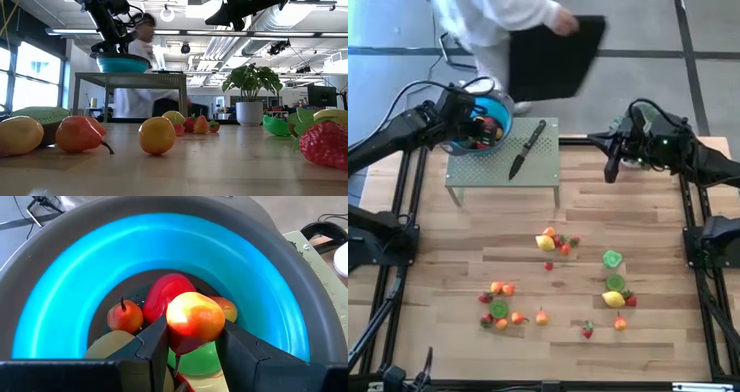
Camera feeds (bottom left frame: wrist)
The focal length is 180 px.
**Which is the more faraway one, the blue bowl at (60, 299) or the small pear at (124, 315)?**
the small pear

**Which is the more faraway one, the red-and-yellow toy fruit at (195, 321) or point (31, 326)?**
point (31, 326)

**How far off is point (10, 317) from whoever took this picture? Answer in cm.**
9.6 cm

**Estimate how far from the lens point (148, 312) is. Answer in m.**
0.159 m

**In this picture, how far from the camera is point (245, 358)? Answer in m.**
0.066 m

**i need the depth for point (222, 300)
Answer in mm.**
162 mm

